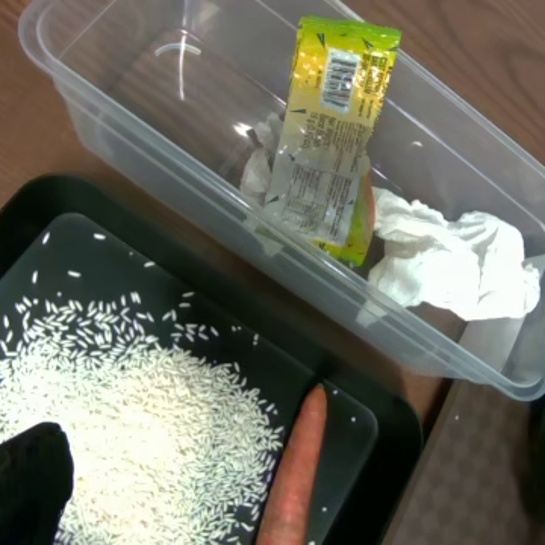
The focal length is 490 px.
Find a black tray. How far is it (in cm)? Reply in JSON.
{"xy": [61, 206], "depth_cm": 28.7}
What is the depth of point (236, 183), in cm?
33.3
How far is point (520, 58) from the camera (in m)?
0.44
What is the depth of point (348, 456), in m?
0.32
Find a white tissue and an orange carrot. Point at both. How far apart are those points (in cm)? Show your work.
White tissue: pixel (451, 265), depth ≈ 30.7 cm
Orange carrot: pixel (286, 498), depth ≈ 28.3 cm
Difference across the image ≈ 16.9 cm
Depth difference = 30.7 - 28.3 = 2.4 cm
Straight-line distance = sqrt(difference across the image^2 + depth difference^2) = sqrt(16.9^2 + 2.4^2) = 17.1 cm
